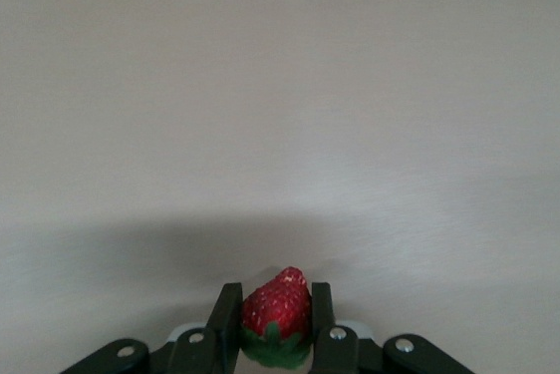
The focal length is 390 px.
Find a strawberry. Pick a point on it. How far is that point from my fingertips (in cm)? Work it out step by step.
Where the fingertips would meet: pixel (277, 305), depth ≈ 16.4 cm
Strawberry: pixel (276, 312), depth ≈ 13.8 cm
Forward = object depth - fingertip depth = 13.8 - 16.4 = -2.6 cm
Right of the fingertips ≈ 0.2 cm
Down from the fingertips ≈ -0.7 cm
Total distance = √(forward² + right² + down²) = √((-2.6)² + 0.2² + (-0.7)²) = 2.7 cm
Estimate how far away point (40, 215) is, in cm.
17.7
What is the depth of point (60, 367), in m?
0.165
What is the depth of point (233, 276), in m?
0.174
